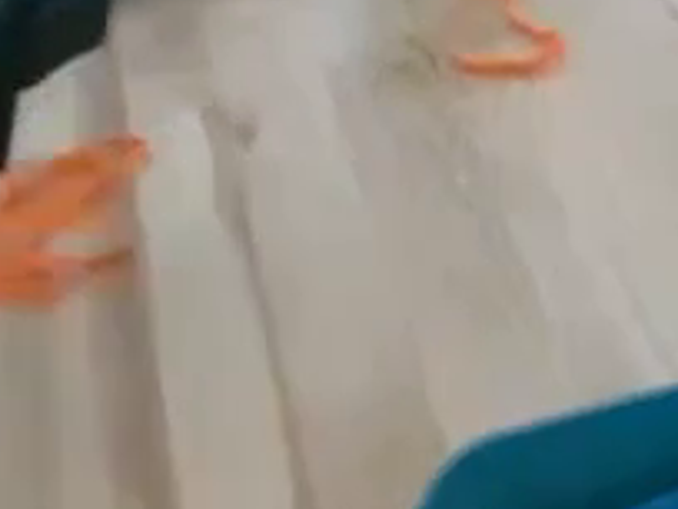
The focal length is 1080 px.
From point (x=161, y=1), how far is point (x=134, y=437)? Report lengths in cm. 27.4
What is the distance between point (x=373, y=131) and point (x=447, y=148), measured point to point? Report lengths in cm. 3.6
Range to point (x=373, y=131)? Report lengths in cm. 46.5
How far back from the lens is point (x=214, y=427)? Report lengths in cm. 38.4
